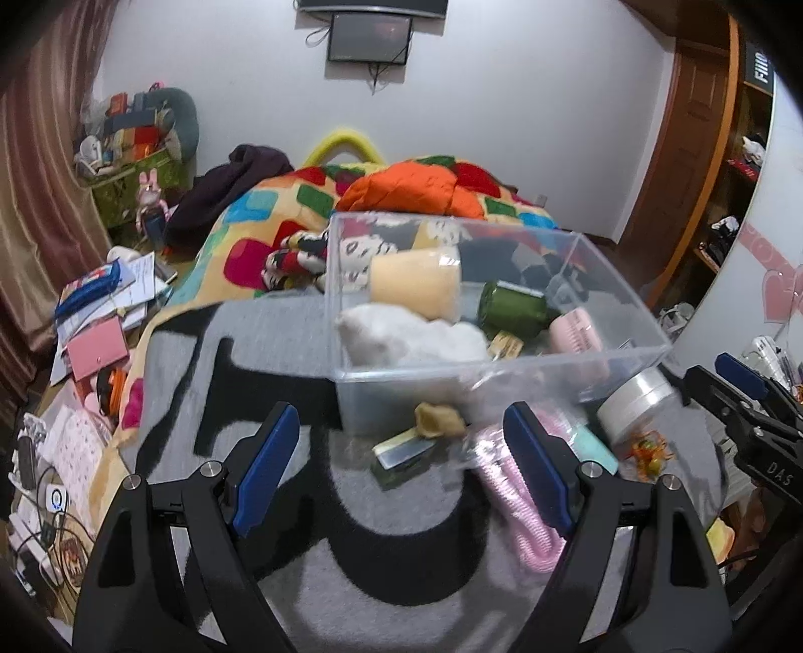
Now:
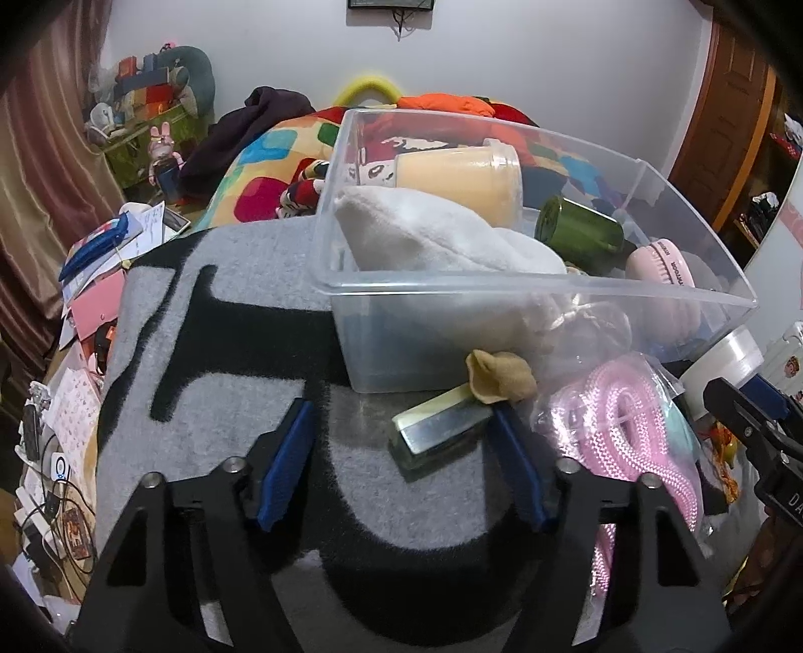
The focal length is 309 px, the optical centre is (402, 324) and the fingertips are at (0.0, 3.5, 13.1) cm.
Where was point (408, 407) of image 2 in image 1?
[381, 441]
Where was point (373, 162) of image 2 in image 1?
[350, 240]
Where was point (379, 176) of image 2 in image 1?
[355, 254]
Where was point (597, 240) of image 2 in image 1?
[526, 312]
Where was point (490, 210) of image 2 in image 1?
[436, 302]
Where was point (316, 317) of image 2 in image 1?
[316, 381]
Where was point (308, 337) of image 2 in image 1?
[310, 395]
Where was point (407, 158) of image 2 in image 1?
[377, 263]
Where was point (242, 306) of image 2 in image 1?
[258, 373]
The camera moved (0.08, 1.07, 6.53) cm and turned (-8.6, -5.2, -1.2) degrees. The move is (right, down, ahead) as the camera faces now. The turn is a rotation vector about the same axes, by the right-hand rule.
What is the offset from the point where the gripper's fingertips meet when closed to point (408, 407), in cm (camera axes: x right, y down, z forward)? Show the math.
Match in image 1: (381, 441)
Lens distortion: too large to triangulate
Depth ~ 12.6 cm
Right of the camera = (x - centre x) * depth / focal length = (408 - 402) * 12.6 / 309 = 0.2 cm
Down from the camera = (y - centre y) * depth / focal length = (407 - 324) * 12.6 / 309 = 3.4 cm
Offset = (right, down, depth) - fingertips = (0.2, 3.4, 12.6) - (0.0, 3.5, 13.1) = (0.2, -0.1, -0.5) cm
Would closing now pinch that exact spot? yes
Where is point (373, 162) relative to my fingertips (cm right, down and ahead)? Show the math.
Match in image 1: (350, 240)
Lens distortion: too large to triangulate
Depth ~ 18.6 cm
Right of the camera ~ -1.9 cm
Down from the camera ~ -10.8 cm
Offset = (right, down, depth) - fingertips = (-1.9, -10.8, 18.6) - (0.0, 3.5, 13.1) = (-1.9, -14.3, 5.5) cm
Would closing now pinch that exact spot? no
